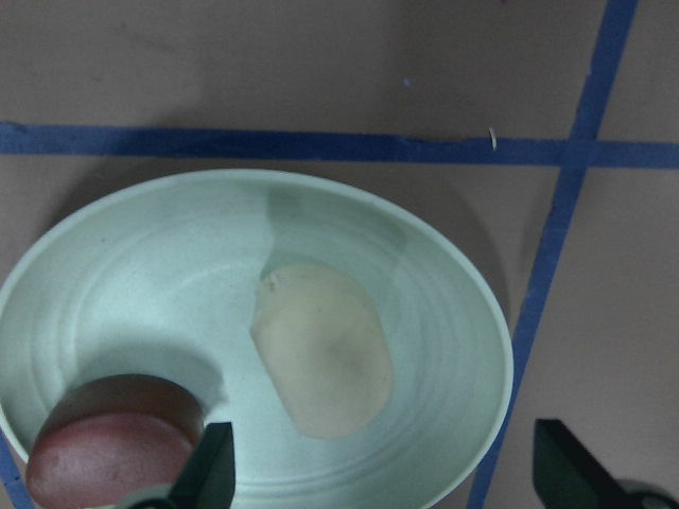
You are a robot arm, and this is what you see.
Could you estimate how far the point at 560,404 is from the camera, in cm? Round it. Reply in plain English.

From where the picture was taken, the point at 560,404 is about 24cm away.

Compare the depth of the point at 51,251 and the point at 529,214; which is closer to the camera? Reply in plain English.

The nearer to the camera, of the point at 51,251 and the point at 529,214, is the point at 51,251.

Camera-to-point at 85,232 range, in cm? Round it. Reply in plain English.

From the lens, the point at 85,232 is about 16cm away.

Is the camera more than 47cm away from the point at 456,239?

No

